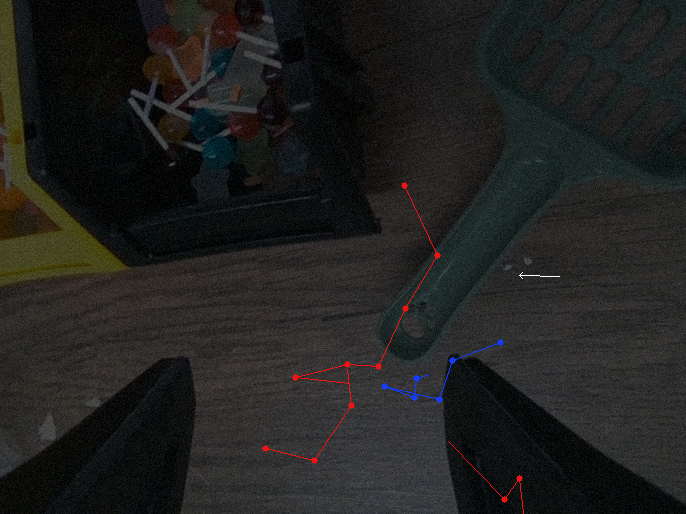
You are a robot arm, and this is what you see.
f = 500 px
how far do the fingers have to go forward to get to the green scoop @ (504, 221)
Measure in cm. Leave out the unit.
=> 8.6
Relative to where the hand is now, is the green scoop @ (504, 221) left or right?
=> right
